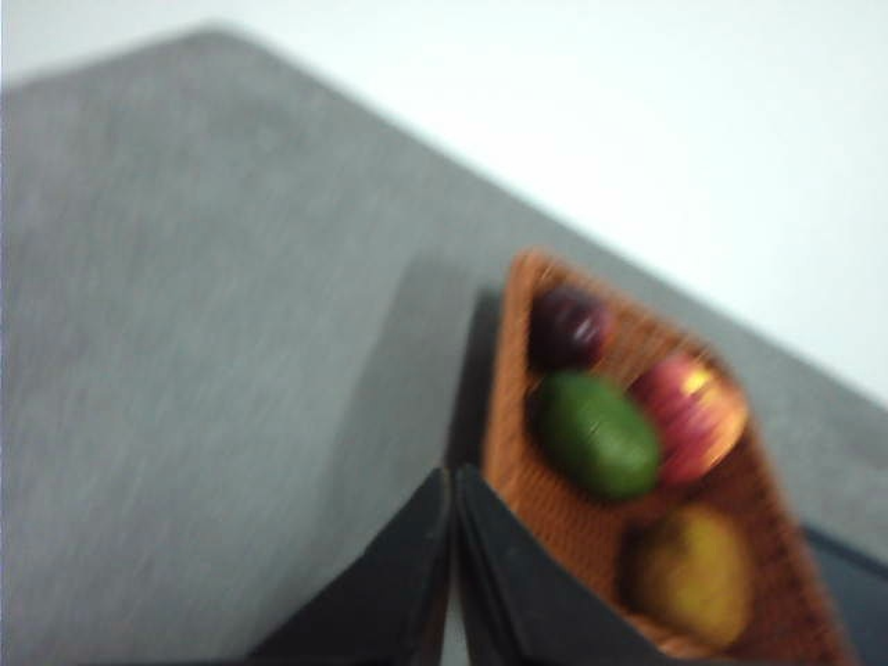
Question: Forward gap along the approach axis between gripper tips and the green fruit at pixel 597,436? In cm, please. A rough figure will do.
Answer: 20cm in the pointing direction.

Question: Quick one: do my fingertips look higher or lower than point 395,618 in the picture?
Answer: The fingertips are higher in the picture.

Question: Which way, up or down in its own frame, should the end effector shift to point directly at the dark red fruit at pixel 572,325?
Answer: The gripper should go down.

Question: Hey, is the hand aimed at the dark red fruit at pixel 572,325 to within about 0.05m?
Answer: no

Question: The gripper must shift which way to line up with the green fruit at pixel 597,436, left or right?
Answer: The green fruit at pixel 597,436? right.

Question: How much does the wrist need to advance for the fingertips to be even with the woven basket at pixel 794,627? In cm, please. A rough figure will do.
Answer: 13cm along the approach axis.

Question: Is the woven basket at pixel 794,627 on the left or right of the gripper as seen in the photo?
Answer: Right!

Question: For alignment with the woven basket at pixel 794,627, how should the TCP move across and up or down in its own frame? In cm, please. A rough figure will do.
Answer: The gripper should go 16cm to the right and 17cm down.

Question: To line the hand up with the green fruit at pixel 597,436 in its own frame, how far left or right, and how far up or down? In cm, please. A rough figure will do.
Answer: The alignment correction needed for the green fruit at pixel 597,436 in the tool frame is 8cm to the right and 10cm down.

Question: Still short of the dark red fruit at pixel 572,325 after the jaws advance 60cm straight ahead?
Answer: no

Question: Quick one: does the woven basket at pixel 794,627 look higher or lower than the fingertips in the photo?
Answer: In the photo, the woven basket at pixel 794,627 appears lower than the fingertips.

